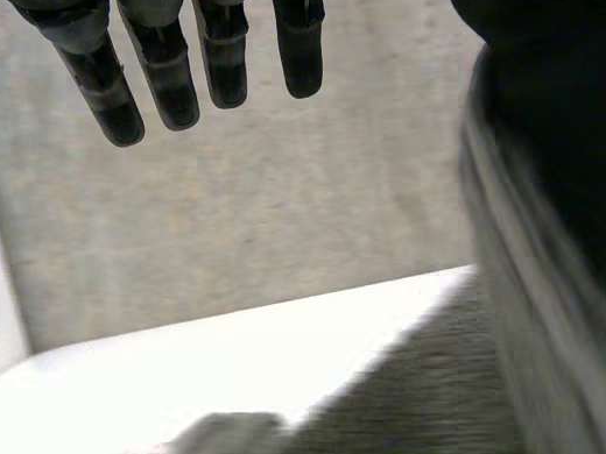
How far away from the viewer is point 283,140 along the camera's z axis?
0.667 metres

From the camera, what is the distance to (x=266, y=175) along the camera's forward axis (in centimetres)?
67.0

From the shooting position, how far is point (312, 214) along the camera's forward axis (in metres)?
0.673

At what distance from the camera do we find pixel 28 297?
0.686 meters

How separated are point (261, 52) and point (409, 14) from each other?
0.217m

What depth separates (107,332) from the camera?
2.252ft

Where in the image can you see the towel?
[437, 437]

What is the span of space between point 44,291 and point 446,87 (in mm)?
665

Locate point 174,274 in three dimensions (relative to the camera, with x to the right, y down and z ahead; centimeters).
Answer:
(-19.1, 7.1, 68.1)

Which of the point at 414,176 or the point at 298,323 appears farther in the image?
the point at 414,176

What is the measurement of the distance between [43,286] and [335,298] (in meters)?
0.437

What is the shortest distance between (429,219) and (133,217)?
435 millimetres

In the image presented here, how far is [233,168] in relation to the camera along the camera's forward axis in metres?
0.671

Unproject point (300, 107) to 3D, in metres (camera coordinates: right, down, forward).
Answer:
(-0.004, -0.171, 0.664)

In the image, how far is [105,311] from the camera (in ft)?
2.249

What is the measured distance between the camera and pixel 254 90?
663 millimetres

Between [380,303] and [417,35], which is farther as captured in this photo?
[417,35]
